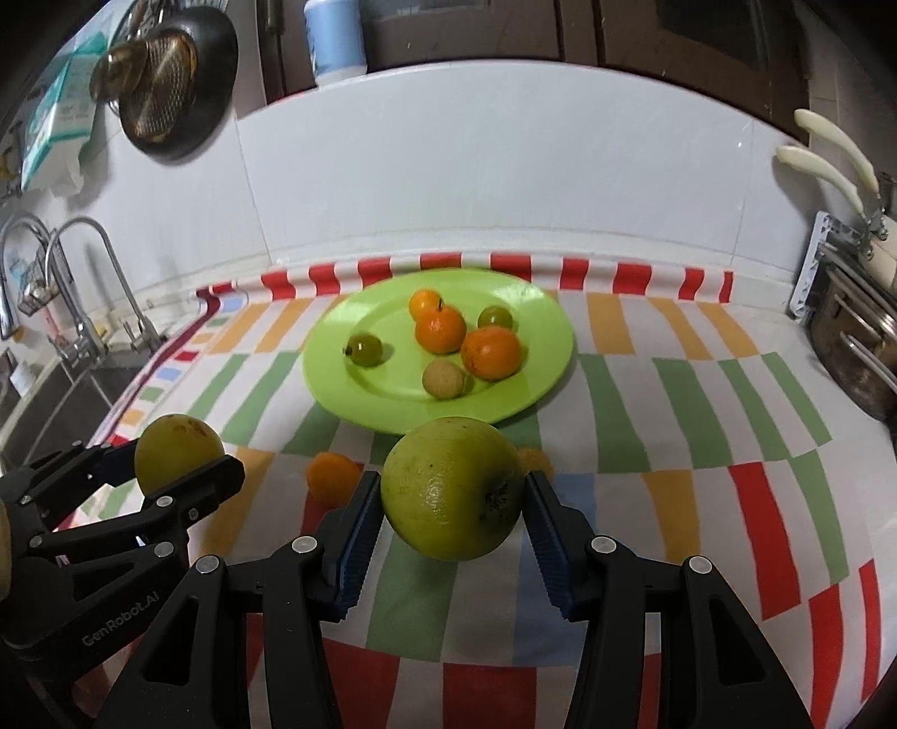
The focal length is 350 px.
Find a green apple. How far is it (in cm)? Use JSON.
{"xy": [453, 495], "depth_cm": 9.0}
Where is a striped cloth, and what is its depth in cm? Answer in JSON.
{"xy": [673, 404], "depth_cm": 22.0}
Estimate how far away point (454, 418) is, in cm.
11.1
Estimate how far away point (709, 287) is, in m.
0.31
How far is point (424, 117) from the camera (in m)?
0.26
